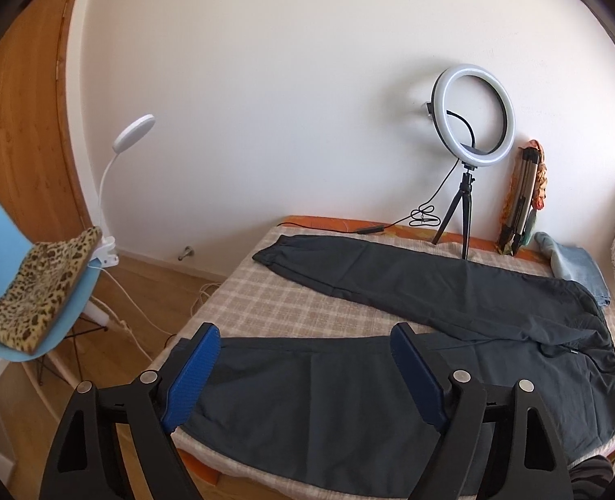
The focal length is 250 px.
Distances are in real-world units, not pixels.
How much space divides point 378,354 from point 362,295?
0.398 ft

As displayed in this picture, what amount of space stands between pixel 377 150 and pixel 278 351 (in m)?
0.52

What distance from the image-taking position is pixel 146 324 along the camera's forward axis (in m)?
0.81

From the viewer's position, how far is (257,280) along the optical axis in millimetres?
482

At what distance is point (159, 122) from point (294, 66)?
54.1cm

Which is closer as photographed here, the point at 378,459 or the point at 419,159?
the point at 378,459

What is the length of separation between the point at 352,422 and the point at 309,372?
87 millimetres

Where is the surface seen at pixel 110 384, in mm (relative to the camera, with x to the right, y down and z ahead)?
(-672, 449, 561)

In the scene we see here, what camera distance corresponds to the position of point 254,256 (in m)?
0.54

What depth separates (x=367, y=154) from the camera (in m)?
0.60

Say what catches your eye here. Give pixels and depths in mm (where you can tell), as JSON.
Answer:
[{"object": "checked cover", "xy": [294, 308], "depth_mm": 411}, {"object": "blue chair", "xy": [3, 248]}, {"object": "tripod", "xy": [466, 188], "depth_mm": 492}]

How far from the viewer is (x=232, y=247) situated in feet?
3.00

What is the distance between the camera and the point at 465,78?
1.311 feet

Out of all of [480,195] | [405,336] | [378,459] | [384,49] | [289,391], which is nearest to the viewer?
[405,336]

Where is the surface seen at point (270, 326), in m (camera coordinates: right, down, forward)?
(-0.058, 0.119, 0.379)

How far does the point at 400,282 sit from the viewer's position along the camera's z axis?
44.0 cm

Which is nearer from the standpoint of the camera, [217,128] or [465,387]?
[465,387]

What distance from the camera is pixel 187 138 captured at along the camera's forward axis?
28.37 inches
